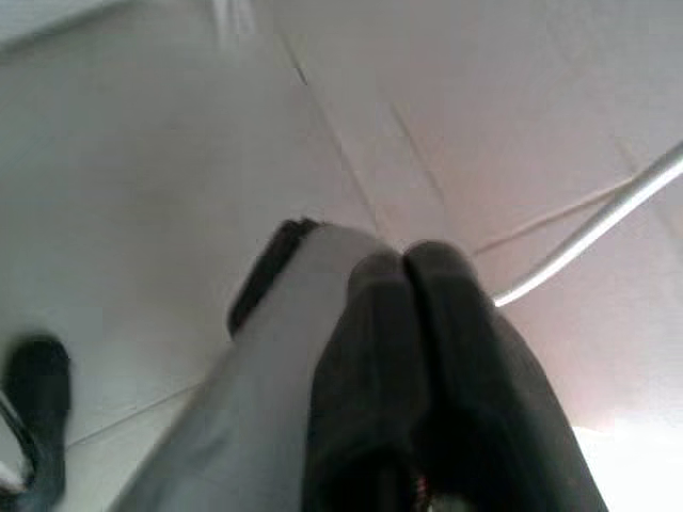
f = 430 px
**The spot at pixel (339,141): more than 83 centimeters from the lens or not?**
no

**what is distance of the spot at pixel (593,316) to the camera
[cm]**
46.0 centimeters, roughly.

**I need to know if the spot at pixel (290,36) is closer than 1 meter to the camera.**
yes

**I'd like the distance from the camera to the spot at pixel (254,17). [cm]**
Close to 55.2 centimeters.

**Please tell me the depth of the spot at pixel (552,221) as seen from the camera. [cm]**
The camera is 46.8 centimeters from the spot at pixel (552,221).

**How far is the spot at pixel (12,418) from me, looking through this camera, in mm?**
I'd estimate 468 millimeters.

